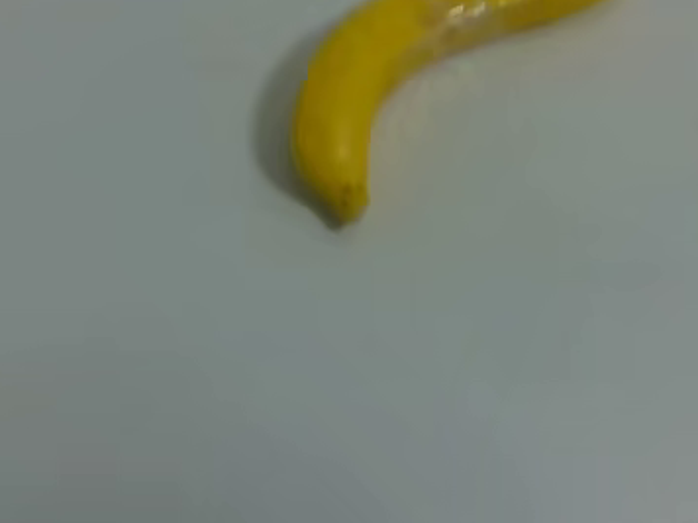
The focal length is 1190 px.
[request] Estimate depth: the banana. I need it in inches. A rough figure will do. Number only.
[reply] 19
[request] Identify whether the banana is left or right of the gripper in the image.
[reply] right
